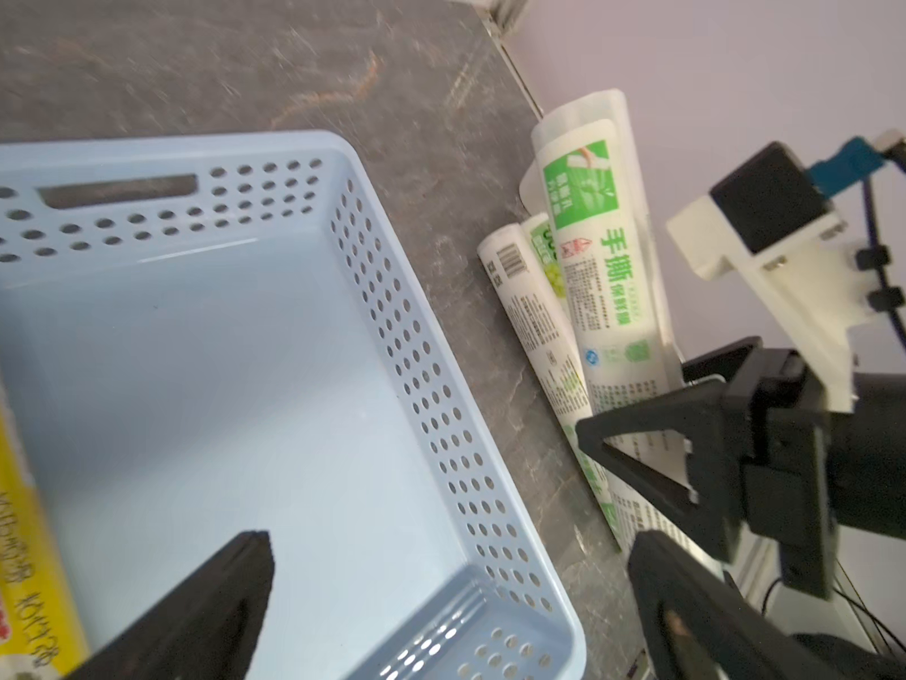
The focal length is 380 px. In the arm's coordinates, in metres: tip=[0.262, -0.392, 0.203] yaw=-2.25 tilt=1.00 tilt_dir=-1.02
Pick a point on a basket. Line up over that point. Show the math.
Basket: pixel (225, 382)
Where the gripper would land: (309, 538)
Offset right in the image ≈ -0.066 m
Offset up in the image ≈ 0.087 m
Image right, in the arm's axes = (cos(yaw), sin(yaw)) = (cos(-2.25), sin(-2.25)) = (-0.628, -0.778)
Image up, in the arm's axes = (-sin(yaw), cos(yaw)) = (0.778, -0.628)
Move = offset right * image right + offset up * image up = -0.066 * (-0.628, -0.778) + 0.087 * (0.778, -0.628) = (0.109, -0.003) m
New position = tip + move = (0.262, -0.392) + (0.109, -0.003) = (0.371, -0.395) m
Length of the move = sqrt(0.109^2 + (-0.003)^2) = 0.109 m
Lined up to begin with (within 0.02 m)? 0.109 >= 0.02, so no
